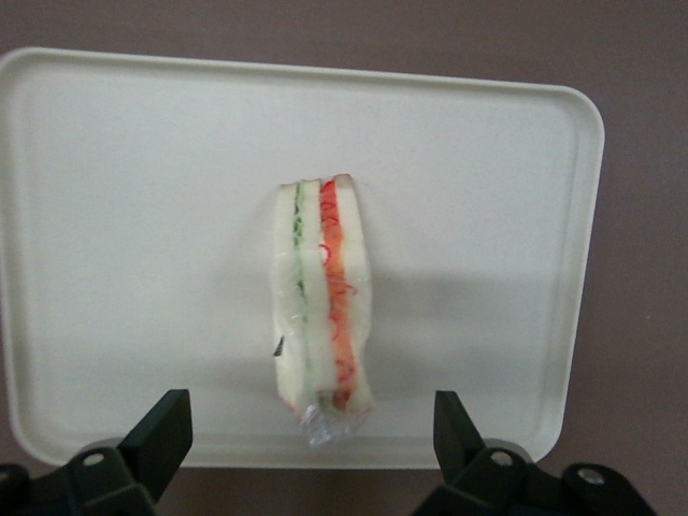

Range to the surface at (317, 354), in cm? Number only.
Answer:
22.6
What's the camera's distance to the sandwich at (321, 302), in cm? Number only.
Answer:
23.3
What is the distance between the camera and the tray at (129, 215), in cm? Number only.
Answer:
26.4
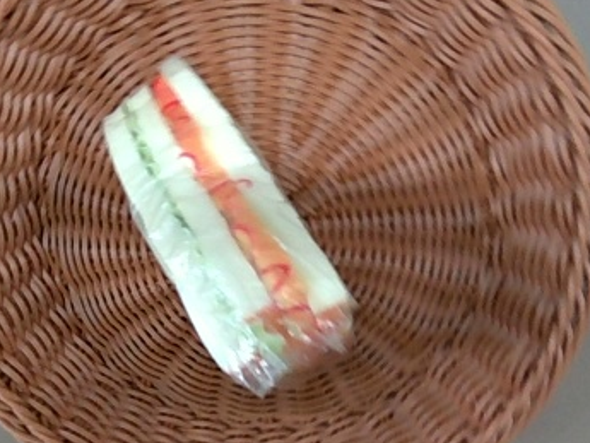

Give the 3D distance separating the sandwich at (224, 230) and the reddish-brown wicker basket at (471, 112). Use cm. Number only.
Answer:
14.0
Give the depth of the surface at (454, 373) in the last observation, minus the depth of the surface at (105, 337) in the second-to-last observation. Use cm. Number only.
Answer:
4.1
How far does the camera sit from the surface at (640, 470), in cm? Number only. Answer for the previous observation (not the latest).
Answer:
31.8
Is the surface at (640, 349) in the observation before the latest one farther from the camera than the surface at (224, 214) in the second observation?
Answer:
Yep
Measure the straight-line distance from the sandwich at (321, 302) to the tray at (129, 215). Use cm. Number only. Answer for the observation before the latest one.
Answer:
13.8
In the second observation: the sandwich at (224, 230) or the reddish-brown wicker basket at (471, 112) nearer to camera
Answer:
sandwich
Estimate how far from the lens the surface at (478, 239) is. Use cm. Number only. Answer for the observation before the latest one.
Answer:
28.1
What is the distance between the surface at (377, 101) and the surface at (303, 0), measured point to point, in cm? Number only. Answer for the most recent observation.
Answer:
5.5
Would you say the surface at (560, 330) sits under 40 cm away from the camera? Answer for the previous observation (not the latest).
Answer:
Yep
